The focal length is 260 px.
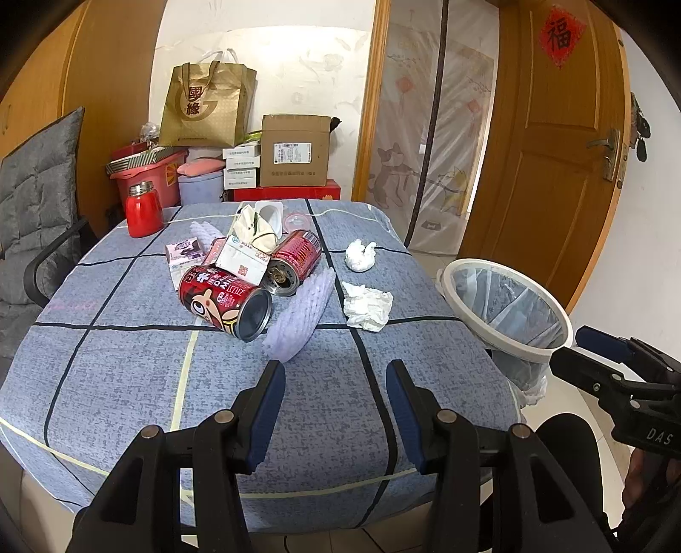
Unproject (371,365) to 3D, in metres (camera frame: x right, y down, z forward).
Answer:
(0.030, 0.059, 0.220)

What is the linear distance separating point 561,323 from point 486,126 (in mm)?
1460

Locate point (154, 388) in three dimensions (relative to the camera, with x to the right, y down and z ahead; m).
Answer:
(-0.152, 0.076, 0.168)

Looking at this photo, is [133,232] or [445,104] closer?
[133,232]

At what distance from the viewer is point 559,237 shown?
67.1cm

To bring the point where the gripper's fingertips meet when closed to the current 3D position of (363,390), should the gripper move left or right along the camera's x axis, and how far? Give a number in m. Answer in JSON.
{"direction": "right", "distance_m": 0.021}

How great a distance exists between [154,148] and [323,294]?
912 millimetres

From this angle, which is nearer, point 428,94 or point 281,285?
point 281,285

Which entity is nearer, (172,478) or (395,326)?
(172,478)

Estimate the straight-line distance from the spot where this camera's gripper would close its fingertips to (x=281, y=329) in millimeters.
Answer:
91

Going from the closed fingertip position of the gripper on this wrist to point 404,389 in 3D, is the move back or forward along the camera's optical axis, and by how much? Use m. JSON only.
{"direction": "back", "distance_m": 0.037}

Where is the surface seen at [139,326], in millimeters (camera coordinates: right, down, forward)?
(-212, 31, 221)

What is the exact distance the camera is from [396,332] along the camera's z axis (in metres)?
0.255

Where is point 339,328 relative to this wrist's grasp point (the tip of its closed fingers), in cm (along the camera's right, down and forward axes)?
(0.2, -0.4, 12.6)

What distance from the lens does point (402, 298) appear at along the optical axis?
307 millimetres

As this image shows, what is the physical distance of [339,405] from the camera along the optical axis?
0.186 m

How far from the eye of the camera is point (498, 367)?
0.277 metres

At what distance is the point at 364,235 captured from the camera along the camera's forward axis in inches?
17.14

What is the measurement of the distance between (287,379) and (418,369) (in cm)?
11.4

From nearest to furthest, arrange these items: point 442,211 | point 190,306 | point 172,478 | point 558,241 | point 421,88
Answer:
point 172,478
point 190,306
point 558,241
point 421,88
point 442,211

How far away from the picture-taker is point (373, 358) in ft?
0.741

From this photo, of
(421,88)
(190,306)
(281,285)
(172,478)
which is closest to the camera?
(172,478)

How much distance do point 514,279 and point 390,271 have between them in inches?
10.94

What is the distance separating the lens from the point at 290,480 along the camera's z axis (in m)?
0.143

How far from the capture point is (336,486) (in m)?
0.151

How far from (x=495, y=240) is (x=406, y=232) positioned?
0.565 m

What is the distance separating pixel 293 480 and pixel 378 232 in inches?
16.94
